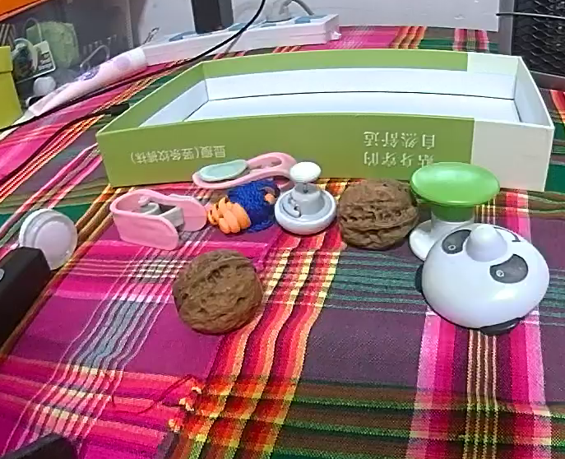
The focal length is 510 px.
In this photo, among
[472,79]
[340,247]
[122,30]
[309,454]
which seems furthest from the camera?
[122,30]

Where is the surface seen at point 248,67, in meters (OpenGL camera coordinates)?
(-0.031, 0.128, -0.385)

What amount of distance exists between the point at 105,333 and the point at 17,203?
19.5 centimetres

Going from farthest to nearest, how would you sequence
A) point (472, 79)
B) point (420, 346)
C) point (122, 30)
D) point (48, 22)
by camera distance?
point (122, 30), point (48, 22), point (472, 79), point (420, 346)

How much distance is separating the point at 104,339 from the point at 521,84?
0.955 feet

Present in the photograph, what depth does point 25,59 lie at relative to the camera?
2.182 feet

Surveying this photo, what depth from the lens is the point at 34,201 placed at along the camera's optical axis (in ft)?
1.054

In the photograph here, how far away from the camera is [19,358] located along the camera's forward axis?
7.32 inches

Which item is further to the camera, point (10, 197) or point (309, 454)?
point (10, 197)

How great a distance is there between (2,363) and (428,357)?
170 millimetres

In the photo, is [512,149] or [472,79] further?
[472,79]

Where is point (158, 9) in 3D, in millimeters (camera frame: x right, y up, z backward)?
(-220, 372, -775)

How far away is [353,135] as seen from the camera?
0.240 metres

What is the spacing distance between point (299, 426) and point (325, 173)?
148mm

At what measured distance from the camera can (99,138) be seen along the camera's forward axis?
27.9cm

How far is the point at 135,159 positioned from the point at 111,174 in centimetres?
2.2

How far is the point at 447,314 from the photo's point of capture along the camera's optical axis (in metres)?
0.158

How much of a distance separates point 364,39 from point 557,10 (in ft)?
0.901

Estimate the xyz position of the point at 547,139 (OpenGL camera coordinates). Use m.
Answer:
(0.117, 0.047, -0.210)

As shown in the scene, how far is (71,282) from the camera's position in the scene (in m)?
0.223

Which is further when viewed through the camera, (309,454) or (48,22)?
(48,22)

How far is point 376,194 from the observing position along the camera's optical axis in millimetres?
190

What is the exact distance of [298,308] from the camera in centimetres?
17.8
